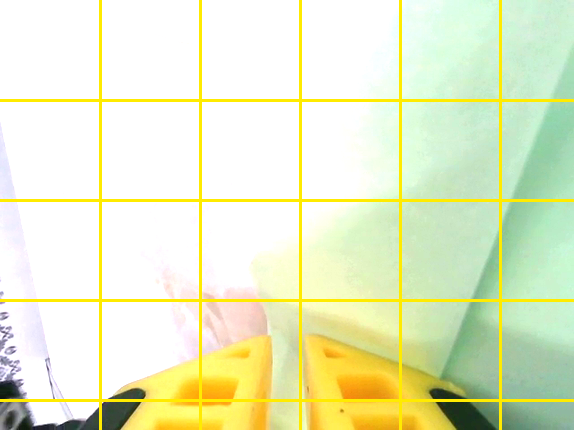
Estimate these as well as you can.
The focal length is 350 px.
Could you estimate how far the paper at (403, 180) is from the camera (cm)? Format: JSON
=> {"answer_cm": 6.8}
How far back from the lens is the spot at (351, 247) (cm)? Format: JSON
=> {"answer_cm": 8.0}
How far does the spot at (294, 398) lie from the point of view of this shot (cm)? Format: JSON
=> {"answer_cm": 10.4}
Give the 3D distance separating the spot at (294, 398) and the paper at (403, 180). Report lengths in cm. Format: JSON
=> {"answer_cm": 7.3}
